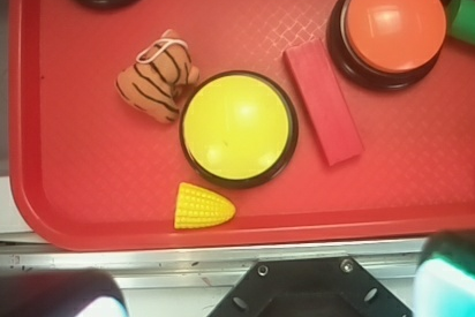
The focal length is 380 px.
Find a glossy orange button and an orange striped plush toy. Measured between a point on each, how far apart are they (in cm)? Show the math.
Glossy orange button: pixel (392, 24), depth: about 25.9 cm
Orange striped plush toy: pixel (156, 78), depth: about 25.8 cm
Difference in the image plane: about 16.6 cm
Depth difference = 25.9 - 25.8 = 0.1 cm
Distance = sqrt(difference in the image plane^2 + depth difference^2) = sqrt(16.6^2 + 0.1^2) = 16.6 cm
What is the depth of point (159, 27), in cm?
29.2
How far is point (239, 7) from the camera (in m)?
0.293
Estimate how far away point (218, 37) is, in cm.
29.1
